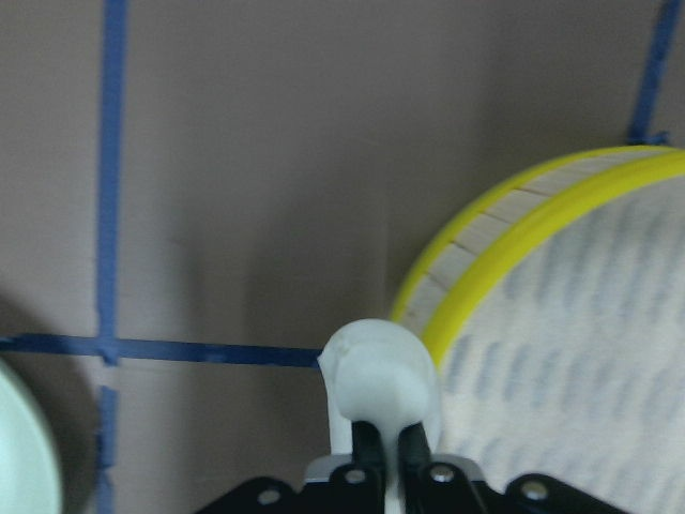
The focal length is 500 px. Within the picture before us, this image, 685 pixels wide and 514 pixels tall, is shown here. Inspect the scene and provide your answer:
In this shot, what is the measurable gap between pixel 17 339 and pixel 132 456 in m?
0.082

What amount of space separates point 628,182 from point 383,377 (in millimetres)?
115

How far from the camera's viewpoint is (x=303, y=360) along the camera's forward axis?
25.4 cm

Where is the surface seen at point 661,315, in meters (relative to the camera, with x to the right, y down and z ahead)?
(0.146, 0.026, 0.229)

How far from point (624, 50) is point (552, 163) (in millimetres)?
63

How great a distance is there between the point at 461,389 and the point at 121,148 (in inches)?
7.52

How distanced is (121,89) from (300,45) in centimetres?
8.2

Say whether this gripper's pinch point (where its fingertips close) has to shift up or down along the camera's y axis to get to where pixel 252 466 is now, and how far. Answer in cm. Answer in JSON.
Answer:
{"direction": "down", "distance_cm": 5.3}

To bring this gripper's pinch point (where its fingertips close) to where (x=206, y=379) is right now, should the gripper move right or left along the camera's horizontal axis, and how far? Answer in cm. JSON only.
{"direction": "left", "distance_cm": 8.3}

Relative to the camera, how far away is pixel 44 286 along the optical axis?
23.8 cm

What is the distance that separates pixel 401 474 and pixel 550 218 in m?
0.105

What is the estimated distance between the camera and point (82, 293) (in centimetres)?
24.0

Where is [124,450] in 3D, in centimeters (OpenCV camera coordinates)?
(-11.5, 10.0, 25.8)

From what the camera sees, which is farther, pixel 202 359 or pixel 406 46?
pixel 202 359

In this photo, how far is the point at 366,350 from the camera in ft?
0.504

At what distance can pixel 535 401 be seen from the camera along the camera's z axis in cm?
23.3

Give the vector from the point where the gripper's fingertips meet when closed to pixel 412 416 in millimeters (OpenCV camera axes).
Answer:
(7, -11, -14)

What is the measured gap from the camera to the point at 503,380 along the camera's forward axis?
0.230 m

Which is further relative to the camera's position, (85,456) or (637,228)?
(85,456)

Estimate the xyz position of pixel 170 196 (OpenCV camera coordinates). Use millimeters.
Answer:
(-82, -29, 233)

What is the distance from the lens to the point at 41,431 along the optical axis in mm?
227

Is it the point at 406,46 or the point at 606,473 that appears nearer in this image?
the point at 406,46

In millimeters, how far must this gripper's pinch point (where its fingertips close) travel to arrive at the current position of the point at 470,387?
82

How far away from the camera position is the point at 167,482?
0.264 meters

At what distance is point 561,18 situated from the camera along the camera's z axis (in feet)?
0.740
